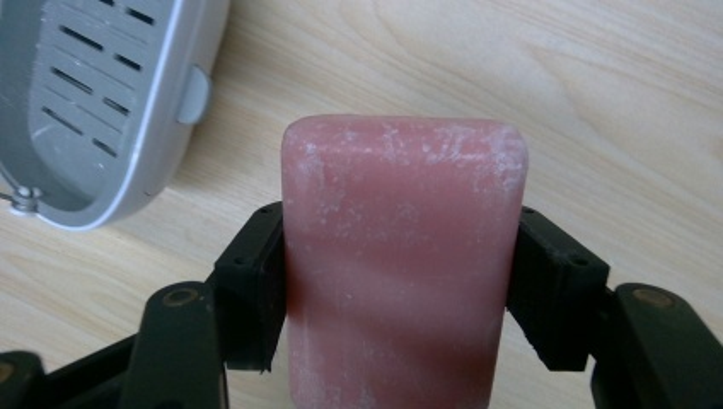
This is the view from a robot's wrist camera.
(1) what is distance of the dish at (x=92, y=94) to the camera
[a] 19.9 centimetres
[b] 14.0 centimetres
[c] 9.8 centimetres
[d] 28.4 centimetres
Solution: b
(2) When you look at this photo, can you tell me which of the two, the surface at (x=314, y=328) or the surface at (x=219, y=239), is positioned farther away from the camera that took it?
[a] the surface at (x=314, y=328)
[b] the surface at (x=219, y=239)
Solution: b
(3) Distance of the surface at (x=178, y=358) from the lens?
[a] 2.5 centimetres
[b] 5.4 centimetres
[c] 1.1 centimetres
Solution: b
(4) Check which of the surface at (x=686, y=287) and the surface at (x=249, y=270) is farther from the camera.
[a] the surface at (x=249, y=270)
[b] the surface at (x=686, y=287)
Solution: b
